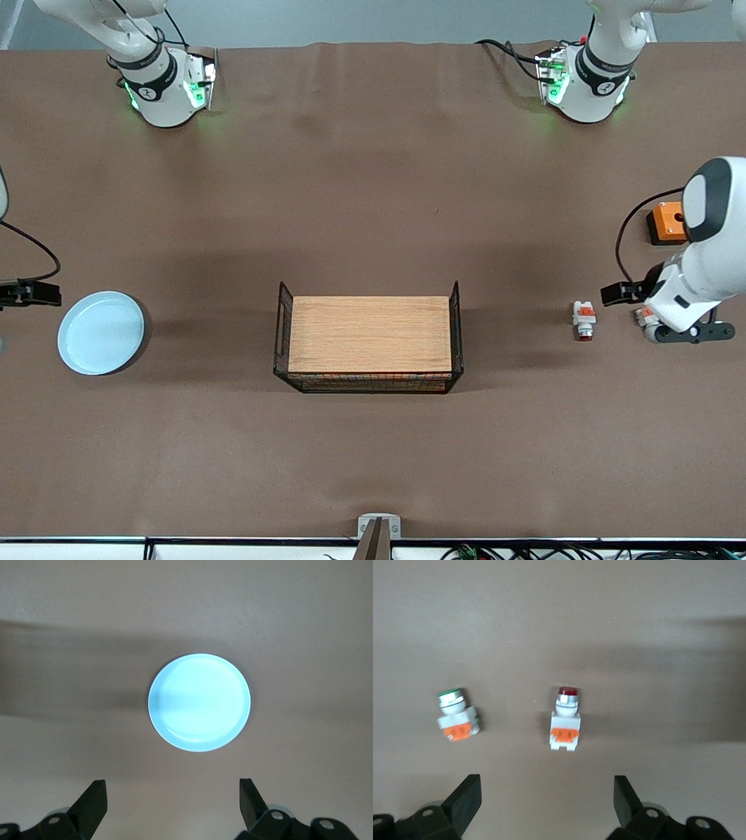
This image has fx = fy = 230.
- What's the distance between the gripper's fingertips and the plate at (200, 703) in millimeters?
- 258 mm
